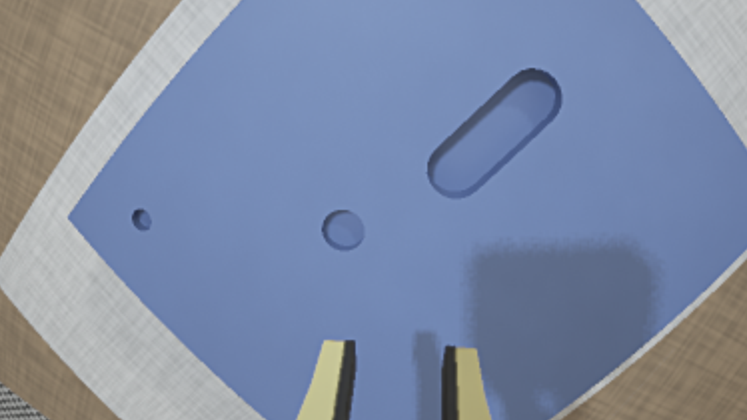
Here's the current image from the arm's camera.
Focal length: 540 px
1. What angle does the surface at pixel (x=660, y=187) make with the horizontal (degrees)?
0°
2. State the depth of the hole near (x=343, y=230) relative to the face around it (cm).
0.5cm
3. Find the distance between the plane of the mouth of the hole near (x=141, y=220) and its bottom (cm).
0.5cm
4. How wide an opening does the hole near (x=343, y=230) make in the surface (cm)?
1.4cm
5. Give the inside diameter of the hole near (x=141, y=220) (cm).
0.8cm
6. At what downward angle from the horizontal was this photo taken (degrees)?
74°
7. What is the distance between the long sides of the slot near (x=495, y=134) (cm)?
1.8cm
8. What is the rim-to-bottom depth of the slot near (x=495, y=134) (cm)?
1.0cm
